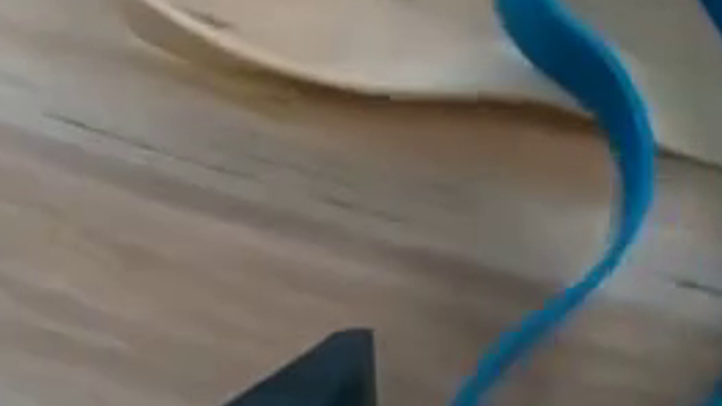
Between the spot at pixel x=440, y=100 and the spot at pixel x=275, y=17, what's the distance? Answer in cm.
2.6 cm
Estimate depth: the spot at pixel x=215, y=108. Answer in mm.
129 mm
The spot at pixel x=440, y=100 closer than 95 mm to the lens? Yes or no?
no
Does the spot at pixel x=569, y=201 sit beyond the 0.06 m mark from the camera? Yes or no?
yes
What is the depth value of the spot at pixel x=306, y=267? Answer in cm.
12.2 cm
